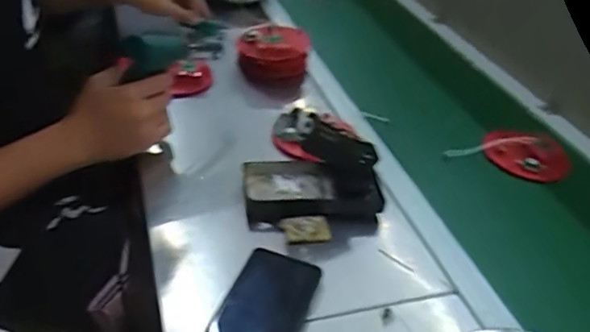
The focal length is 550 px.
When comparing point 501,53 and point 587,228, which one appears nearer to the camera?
point 587,228

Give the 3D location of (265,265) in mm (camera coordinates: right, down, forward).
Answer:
(-29, 98, 539)

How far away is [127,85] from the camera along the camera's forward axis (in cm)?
66.8

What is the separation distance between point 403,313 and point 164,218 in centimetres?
47.5

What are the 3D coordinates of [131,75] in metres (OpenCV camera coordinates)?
(-0.198, -0.110, 0.667)

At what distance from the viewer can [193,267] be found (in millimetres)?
945

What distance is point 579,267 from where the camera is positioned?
2.605 feet

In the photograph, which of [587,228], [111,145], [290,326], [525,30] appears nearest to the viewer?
[290,326]

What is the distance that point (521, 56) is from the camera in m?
1.06

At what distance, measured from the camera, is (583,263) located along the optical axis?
2.598 ft

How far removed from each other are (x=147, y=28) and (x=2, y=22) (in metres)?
0.26

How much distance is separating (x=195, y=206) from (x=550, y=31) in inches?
28.63

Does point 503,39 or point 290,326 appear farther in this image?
point 503,39

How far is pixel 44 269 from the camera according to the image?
76.1cm

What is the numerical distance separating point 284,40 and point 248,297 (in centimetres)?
51.2

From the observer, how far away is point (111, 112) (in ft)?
2.13

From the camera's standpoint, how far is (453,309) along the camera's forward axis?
573 mm

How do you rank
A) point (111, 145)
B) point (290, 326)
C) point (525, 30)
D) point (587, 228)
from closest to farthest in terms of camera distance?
point (290, 326) < point (111, 145) < point (587, 228) < point (525, 30)

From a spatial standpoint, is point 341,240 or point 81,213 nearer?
point 341,240

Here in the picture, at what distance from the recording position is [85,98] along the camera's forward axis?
2.143ft

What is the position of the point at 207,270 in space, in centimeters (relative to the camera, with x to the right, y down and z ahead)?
(-15.2, 18.1, 95.3)

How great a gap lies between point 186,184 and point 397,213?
0.36 metres

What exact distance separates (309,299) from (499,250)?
420 mm
